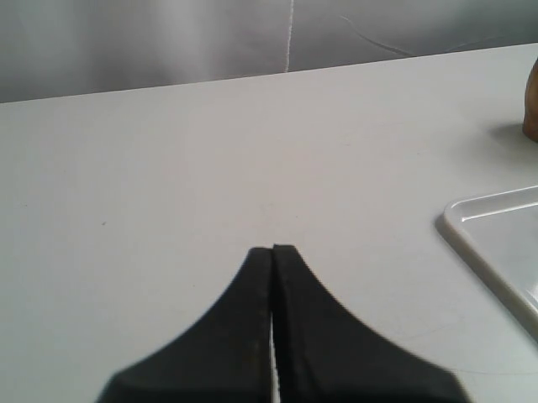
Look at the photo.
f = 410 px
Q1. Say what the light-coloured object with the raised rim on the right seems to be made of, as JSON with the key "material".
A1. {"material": "plastic"}

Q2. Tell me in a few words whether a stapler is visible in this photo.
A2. No, there's no stapler.

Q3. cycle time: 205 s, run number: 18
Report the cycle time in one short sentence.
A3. The cycle time is 205 s.

Q4. Figure out whether the tray at x=487, y=243 lies left or right of the hand. Answer in a sentence.
A4. Measured against the claw, the tray at x=487, y=243 lies right.

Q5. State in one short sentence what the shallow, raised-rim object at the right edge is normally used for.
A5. It looks like a tray, which is normally used for holding or carrying items.

Q6. How far must you still advance to be level with the tray at x=487, y=243? Answer in a sentence.
A6. To be level with the tray at x=487, y=243, the gripper must still advance 8.3 in.

